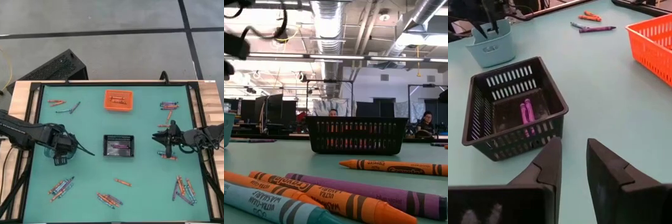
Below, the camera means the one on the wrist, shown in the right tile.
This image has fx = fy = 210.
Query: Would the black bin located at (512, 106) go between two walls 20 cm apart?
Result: Yes.
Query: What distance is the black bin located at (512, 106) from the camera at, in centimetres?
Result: 32.2
